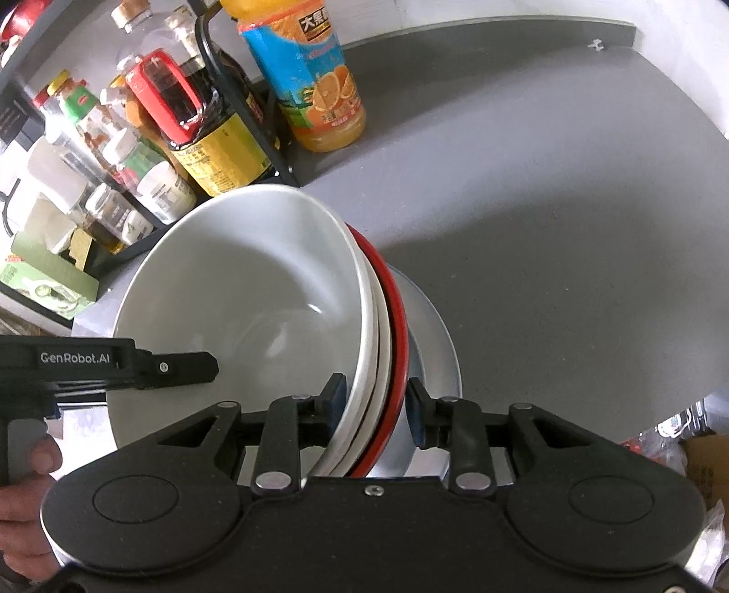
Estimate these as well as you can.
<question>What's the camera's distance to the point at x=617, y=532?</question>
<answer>35 mm.</answer>
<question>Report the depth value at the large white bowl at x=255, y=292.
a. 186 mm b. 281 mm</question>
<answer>a.</answer>
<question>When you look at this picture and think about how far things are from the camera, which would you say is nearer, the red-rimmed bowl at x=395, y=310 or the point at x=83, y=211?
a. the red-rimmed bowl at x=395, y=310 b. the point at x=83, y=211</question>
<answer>a.</answer>
